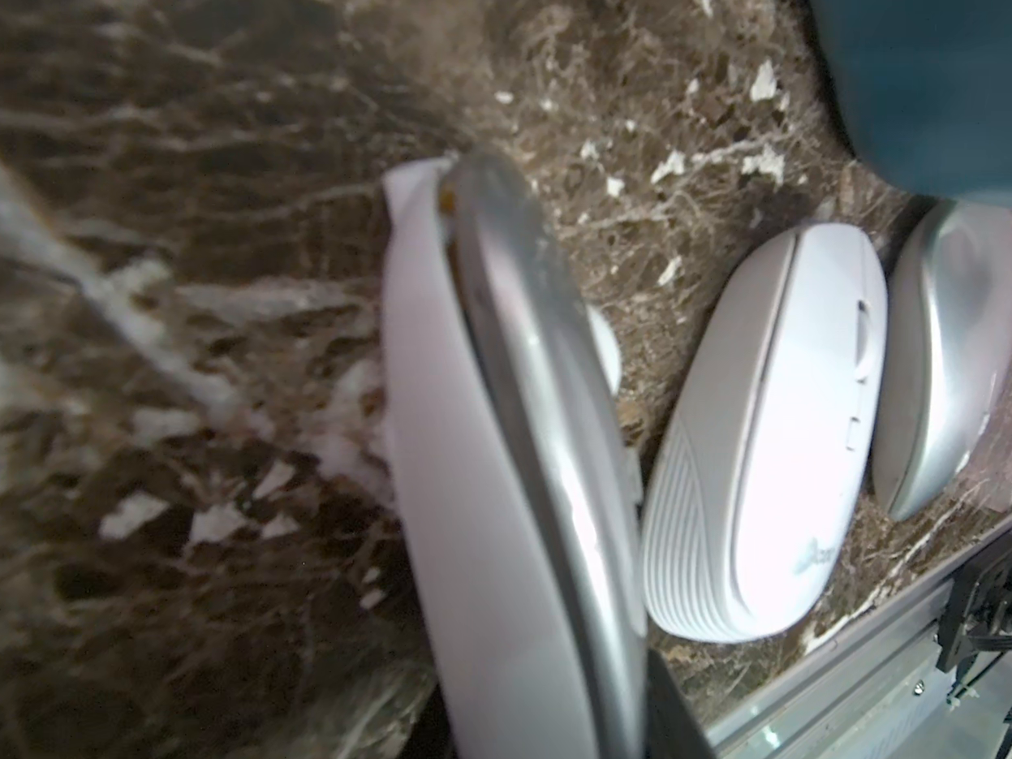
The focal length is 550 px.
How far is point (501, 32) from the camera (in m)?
0.080
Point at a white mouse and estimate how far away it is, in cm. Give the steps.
Location: (756, 481)
Edge pixels: (706, 640), (836, 224)
Size in pixels = √((836 − 706)² + (640 − 224)²) = 436 px
True size ≈ 8.9 cm
Distance from the camera = focal length × true size ÷ size in pixels = 550 × 8.9 ÷ 436 = 11.2 cm
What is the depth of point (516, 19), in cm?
8.1
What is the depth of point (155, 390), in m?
0.067
